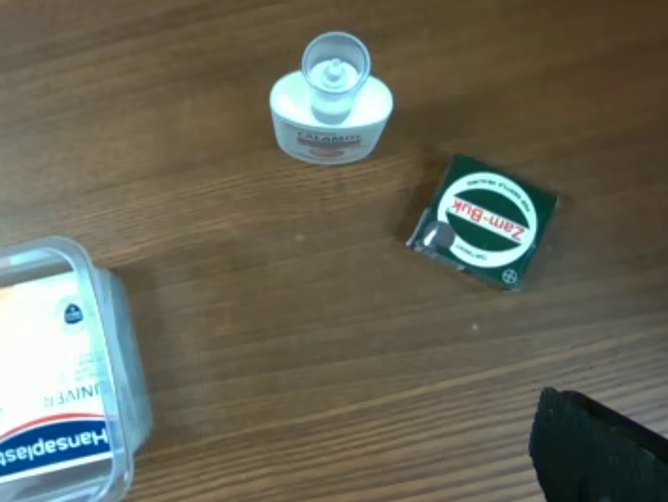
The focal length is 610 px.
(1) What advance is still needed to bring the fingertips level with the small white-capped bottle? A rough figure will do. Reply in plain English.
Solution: Around 21 cm forward.
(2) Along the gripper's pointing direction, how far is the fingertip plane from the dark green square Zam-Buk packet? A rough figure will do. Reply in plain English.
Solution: 25 cm forward.
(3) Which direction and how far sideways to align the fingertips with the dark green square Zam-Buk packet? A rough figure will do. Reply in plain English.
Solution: 13 cm right to line up with the dark green square Zam-Buk packet.
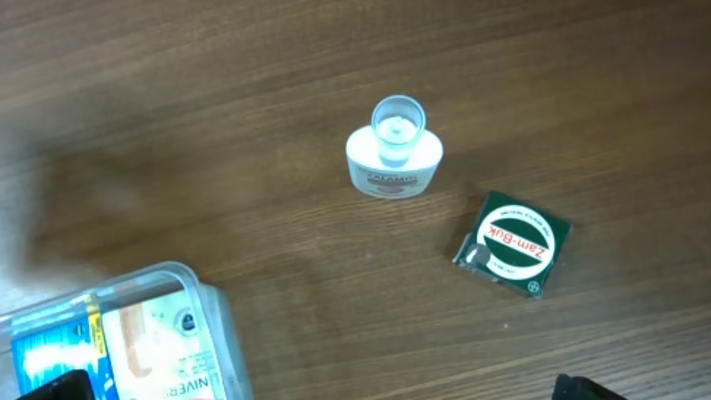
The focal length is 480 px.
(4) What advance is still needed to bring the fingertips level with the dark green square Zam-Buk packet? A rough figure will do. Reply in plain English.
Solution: Around 24 cm forward.
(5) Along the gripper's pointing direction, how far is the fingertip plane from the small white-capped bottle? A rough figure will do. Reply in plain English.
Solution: 21 cm forward.
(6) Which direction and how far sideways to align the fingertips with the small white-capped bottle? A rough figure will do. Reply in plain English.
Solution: 3 cm right to line up with the small white-capped bottle.
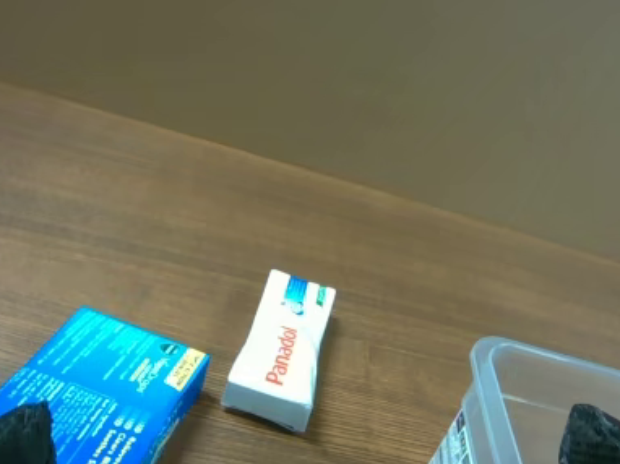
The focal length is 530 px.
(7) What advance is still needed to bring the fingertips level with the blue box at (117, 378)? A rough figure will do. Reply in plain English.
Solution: Around 13 cm forward.
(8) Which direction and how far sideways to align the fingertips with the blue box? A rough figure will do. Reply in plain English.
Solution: 10 cm left to line up with the blue box.
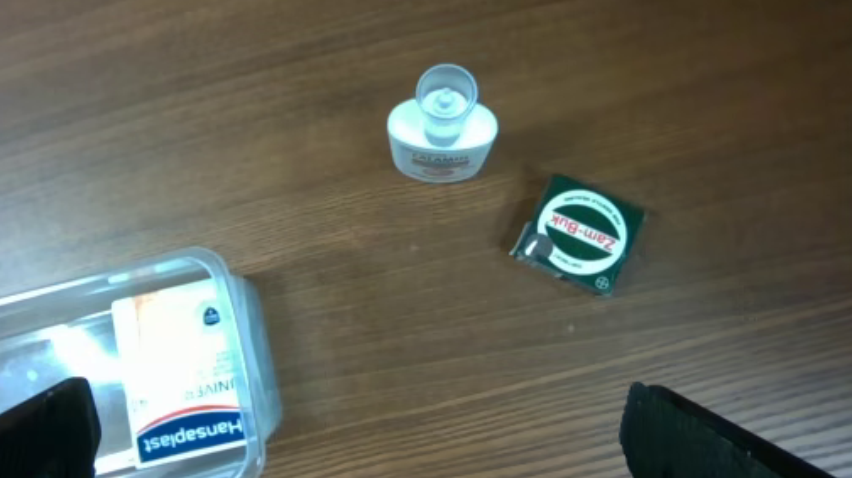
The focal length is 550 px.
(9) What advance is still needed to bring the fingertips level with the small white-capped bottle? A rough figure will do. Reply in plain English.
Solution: Around 21 cm forward.
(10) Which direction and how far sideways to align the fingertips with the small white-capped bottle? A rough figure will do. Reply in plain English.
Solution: 3 cm right to line up with the small white-capped bottle.
